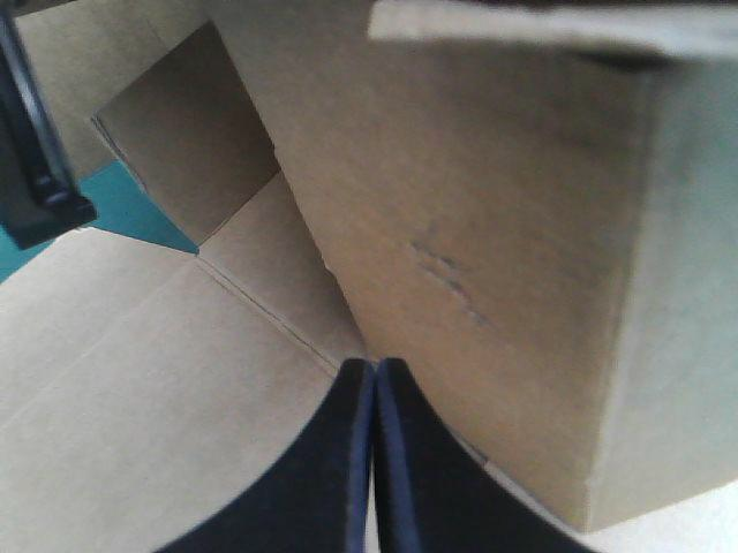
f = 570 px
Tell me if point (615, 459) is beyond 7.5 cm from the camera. Yes
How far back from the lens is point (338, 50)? Approx. 9.9 cm
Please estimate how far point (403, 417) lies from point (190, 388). Approx. 19.8 cm
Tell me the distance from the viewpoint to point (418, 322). Approx. 16.1 cm
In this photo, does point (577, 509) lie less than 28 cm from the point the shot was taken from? Yes
